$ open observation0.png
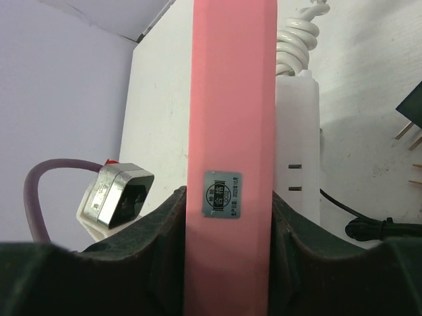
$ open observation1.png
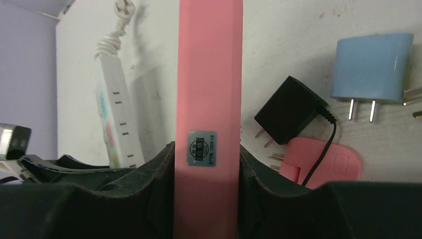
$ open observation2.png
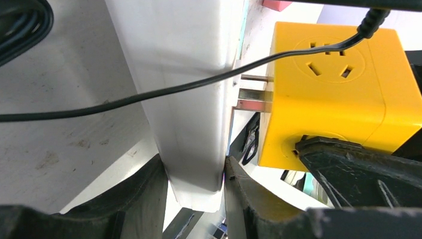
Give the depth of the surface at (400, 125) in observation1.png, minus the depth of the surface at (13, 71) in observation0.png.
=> -0.547 m
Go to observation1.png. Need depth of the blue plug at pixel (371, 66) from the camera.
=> approximately 0.143 m
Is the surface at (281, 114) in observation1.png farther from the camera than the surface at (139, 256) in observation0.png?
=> yep
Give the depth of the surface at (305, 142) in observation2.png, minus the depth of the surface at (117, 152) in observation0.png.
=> -0.690 m
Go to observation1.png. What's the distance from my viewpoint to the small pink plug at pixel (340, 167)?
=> approximately 0.159 m
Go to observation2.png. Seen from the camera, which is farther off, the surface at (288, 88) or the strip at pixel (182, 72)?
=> the surface at (288, 88)
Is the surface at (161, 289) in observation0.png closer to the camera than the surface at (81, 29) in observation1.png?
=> yep
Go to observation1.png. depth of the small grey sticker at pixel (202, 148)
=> approximately 0.098 m
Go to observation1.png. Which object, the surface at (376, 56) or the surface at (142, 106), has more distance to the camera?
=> the surface at (142, 106)
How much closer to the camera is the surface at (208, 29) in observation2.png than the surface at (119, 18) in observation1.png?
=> 0.310 m
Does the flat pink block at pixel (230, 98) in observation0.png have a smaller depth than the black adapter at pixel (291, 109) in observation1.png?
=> yep
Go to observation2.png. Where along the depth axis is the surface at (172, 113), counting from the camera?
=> approximately 0.088 m
